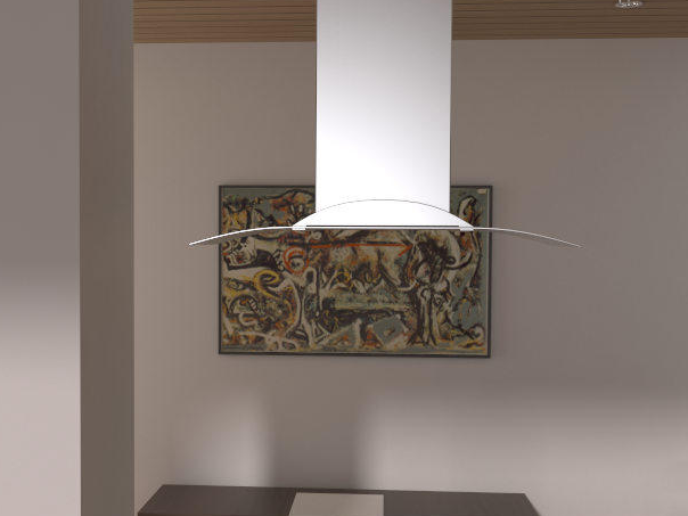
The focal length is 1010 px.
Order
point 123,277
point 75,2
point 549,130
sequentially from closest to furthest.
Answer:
point 75,2, point 123,277, point 549,130

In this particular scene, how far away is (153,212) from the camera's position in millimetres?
4781

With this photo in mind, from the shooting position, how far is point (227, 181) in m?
4.77

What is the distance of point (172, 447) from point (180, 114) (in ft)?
5.21

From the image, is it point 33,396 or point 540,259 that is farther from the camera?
point 540,259

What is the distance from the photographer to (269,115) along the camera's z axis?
15.6 feet

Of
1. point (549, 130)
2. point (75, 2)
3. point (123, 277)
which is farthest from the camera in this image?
point (549, 130)

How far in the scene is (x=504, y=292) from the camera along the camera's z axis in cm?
472

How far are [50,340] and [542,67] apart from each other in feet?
11.1

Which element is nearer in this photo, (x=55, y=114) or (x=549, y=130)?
(x=55, y=114)

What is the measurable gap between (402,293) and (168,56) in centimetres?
157

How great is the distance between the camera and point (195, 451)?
189 inches

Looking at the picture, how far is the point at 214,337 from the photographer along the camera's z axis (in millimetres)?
4782

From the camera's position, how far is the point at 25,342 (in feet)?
6.02

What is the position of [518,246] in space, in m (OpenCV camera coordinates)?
(0.81, -0.05, 4.72)

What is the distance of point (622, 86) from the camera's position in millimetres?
4682

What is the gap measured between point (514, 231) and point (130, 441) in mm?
967

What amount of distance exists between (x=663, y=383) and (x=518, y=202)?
1.07 meters

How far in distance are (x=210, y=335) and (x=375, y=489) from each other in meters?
1.07

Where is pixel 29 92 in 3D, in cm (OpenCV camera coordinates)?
(-57, -30, 183)

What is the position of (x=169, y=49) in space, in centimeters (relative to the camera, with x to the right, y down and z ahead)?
(-83, -98, 476)

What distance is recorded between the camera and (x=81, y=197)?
6.03ft

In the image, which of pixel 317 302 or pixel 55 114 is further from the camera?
pixel 317 302
